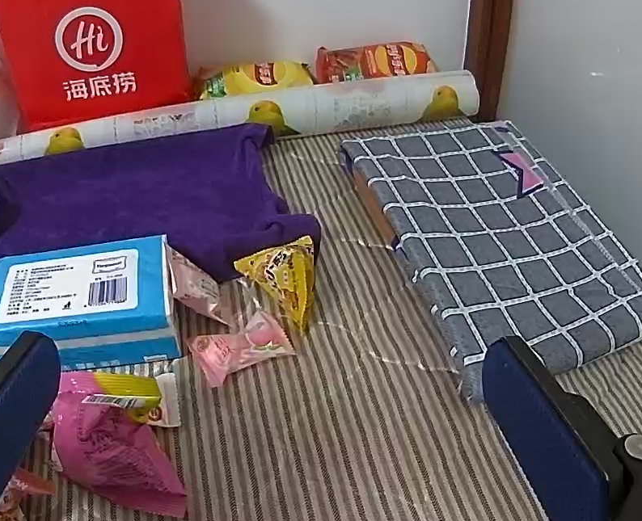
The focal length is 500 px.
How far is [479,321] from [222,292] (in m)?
0.215

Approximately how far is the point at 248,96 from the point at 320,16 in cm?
20.6

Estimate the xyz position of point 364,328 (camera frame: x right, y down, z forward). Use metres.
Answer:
(0.036, 0.056, 0.405)

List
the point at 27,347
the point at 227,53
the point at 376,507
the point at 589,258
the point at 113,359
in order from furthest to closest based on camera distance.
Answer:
the point at 227,53 → the point at 589,258 → the point at 113,359 → the point at 376,507 → the point at 27,347

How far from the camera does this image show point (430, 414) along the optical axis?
0.343m

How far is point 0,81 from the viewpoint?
0.526m

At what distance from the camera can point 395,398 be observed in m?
0.354

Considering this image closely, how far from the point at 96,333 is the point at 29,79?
380mm

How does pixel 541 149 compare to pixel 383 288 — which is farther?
pixel 541 149

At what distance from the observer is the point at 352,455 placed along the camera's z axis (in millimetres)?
322

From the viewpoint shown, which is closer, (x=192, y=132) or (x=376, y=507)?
(x=376, y=507)

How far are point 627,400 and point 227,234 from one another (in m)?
0.388

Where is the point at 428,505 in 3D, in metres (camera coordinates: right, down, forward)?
(0.073, 0.162, 0.296)

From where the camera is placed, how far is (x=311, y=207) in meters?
0.518

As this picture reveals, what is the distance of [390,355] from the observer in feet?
1.255

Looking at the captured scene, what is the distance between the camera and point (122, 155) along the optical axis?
54.0 centimetres

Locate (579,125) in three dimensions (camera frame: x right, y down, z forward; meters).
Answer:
(0.359, -0.172, 0.601)

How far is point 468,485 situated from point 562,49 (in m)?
0.569

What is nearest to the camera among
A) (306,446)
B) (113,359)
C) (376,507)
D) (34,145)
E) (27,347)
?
(27,347)

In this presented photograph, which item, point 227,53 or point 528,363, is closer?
point 528,363

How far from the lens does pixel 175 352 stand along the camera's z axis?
1.195 feet

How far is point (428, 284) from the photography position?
39.2 centimetres

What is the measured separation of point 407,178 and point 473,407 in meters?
0.242
